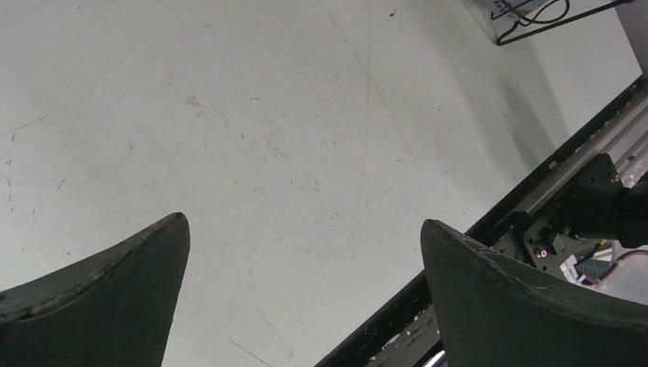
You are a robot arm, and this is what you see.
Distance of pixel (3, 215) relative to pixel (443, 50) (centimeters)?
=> ~45.1cm
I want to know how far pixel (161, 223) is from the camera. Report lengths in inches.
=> ~5.1in
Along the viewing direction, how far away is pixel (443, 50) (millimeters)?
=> ~465mm
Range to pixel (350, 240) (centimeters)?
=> ~40.5cm
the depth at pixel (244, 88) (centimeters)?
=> ~36.7cm
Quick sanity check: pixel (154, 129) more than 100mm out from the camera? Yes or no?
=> yes
